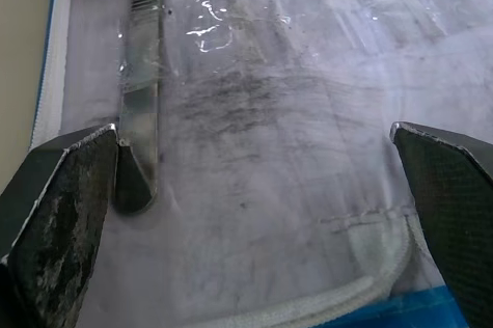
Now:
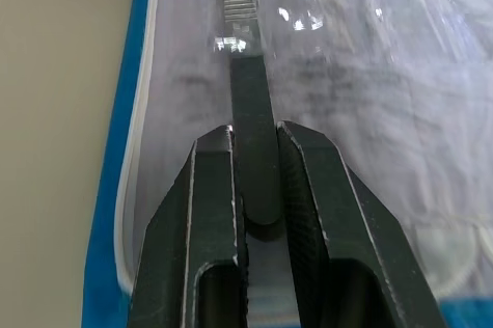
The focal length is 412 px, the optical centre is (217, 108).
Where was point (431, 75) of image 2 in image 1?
[346, 72]
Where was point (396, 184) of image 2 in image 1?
[322, 187]
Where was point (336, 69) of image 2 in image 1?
[251, 81]
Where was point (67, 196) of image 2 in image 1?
out of view
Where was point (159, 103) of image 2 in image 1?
hidden
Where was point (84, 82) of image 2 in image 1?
[2, 139]
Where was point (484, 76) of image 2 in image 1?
[398, 65]
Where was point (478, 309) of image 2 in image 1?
[418, 302]
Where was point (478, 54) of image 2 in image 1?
[391, 45]
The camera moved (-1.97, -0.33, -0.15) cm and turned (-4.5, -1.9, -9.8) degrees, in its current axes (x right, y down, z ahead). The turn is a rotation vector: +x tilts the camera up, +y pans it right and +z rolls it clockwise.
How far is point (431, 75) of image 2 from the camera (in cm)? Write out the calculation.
In image 1: (346, 72)
Lens distortion: small
Corrected for the turn = (346, 72) rotated by (4.5, 1.9, 9.8) degrees = (369, 63)
Parallax in x = 369 − 431 = -62 px
Pixels from centre = 369 − 217 = 152 px
Depth = (focal length × move right − pixels from centre × move ahead) ÷ parallax = (412 × (-1.97) − 152 × (-0.15)) ÷ (-62) = (-811.64 − (-22.8)) ÷ (-62) = -788.84 ÷ (-62) = 12.7 cm
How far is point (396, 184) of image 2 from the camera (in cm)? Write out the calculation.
In image 1: (322, 187)
Lens distortion: small
Corrected for the turn = (322, 187) rotated by (4.5, 1.9, 9.8) degrees = (323, 172)
Parallax in x = 323 − 396 = -73 px
Pixels from centre = 323 − 217 = 106 px
Depth = (focal length × move right − pixels from centre × move ahead) ÷ parallax = (412 × (-1.97) − 106 × (-0.15)) ÷ (-73) = (-811.64 − (-15.9)) ÷ (-73) = -795.74 ÷ (-73) = 10.9 cm
